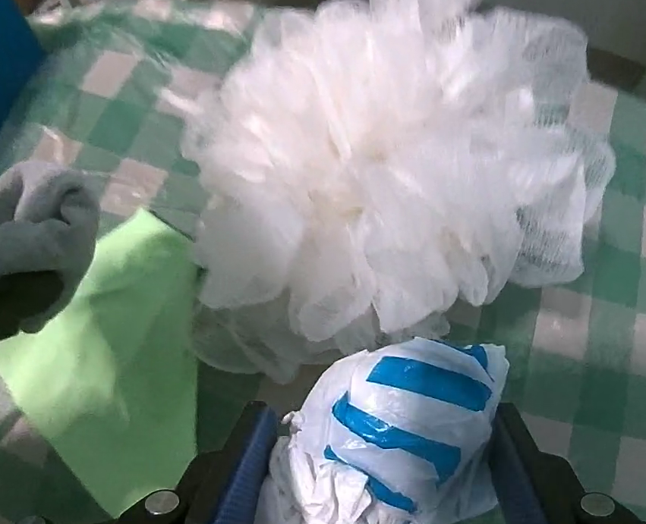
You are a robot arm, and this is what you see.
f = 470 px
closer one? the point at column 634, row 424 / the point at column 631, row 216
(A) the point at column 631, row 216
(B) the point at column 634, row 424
B
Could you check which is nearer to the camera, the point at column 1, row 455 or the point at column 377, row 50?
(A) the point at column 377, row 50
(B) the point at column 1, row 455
A
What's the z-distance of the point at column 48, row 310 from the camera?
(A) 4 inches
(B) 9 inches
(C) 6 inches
C
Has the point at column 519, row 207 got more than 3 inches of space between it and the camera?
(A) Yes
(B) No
A
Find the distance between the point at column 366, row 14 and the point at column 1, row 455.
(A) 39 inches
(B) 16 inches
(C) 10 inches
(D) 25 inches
C
